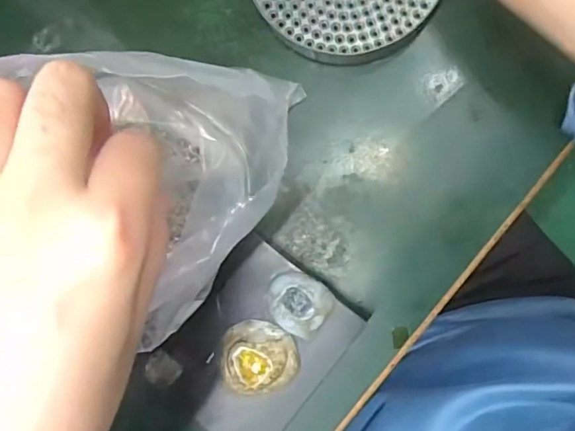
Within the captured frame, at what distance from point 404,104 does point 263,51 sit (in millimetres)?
90

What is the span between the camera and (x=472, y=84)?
294 millimetres

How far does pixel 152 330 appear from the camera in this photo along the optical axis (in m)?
0.248

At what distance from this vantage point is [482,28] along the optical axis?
0.289 meters

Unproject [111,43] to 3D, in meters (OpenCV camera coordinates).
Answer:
(-0.109, -0.107, 0.331)

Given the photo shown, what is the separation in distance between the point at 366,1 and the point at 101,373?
0.242 meters

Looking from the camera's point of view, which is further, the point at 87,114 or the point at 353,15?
the point at 353,15

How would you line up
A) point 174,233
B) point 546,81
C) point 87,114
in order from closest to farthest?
1. point 87,114
2. point 174,233
3. point 546,81

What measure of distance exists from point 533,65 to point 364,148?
10.6 centimetres

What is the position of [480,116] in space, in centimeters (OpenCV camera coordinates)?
(11.1, -5.8, 29.6)

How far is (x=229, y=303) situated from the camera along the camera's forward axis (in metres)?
0.294

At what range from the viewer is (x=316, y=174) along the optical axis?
309 millimetres

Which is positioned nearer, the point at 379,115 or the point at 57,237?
the point at 57,237

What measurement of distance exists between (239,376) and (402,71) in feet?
0.632

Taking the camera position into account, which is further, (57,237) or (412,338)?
(412,338)

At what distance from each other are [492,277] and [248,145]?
0.312 m

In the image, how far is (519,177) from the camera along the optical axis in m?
0.295

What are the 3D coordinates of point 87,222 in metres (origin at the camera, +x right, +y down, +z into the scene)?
(-0.052, 0.002, 0.140)

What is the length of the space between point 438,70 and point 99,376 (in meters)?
0.238

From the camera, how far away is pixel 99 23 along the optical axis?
0.326m

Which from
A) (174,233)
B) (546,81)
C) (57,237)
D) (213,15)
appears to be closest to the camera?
(57,237)

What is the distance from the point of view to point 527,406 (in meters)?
0.298

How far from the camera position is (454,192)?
30.3 cm
